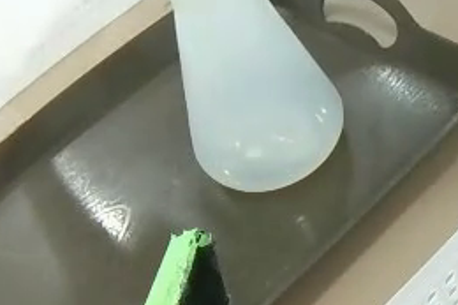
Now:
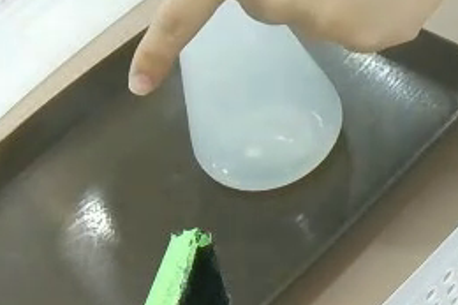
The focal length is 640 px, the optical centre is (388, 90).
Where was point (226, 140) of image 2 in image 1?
[227, 140]
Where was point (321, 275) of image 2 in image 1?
[322, 277]
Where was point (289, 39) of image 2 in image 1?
[289, 39]
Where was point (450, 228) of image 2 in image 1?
[451, 229]
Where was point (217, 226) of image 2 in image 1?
[218, 226]
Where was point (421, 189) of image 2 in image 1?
[423, 190]
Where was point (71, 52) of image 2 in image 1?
[71, 52]
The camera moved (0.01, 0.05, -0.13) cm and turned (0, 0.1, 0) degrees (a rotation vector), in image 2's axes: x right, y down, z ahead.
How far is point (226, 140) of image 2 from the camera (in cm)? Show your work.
In image 1: (227, 140)
Lens distortion: small
With the camera's turn undone = (227, 140) rotated by (0, -0.1, 0) degrees = (226, 140)
Parallax in x = 226 - 226 = 0 px, too small to triangulate
Depth ~ 37.6 cm
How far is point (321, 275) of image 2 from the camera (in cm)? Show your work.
In image 1: (322, 277)
Lens distortion: too large to triangulate
Depth ~ 36.0 cm
